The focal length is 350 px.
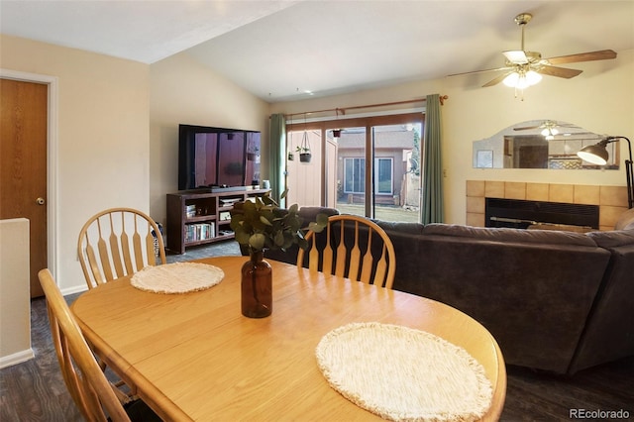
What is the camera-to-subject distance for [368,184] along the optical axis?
577 centimetres

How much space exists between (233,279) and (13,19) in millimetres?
2883

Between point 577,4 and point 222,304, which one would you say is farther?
point 577,4

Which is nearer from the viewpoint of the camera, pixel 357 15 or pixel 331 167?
pixel 357 15

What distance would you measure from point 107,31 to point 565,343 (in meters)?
3.90

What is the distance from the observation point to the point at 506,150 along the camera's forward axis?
14.8 feet

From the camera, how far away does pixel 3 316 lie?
2107mm

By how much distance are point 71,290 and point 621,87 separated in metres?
6.00

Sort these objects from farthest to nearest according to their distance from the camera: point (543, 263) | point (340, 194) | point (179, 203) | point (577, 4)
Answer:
point (340, 194) > point (179, 203) > point (577, 4) > point (543, 263)

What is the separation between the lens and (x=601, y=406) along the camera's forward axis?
1.78 meters

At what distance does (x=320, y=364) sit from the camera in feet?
2.72

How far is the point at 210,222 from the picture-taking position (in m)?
5.37

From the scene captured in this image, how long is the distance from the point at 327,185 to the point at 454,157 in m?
2.21

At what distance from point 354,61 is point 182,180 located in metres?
2.89

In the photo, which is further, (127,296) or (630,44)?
(630,44)

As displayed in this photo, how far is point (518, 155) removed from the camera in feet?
14.6

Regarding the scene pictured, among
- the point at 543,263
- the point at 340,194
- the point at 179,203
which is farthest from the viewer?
the point at 340,194

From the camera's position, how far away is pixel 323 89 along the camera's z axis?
5734 mm

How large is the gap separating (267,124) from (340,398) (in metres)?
6.38

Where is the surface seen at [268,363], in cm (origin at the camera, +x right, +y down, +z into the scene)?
(-11, 36, 85)

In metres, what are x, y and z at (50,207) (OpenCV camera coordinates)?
(-2.40, -0.03, 3.19)

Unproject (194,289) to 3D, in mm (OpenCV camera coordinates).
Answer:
(-455, 293, 1318)

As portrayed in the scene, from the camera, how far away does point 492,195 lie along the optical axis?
4.64m
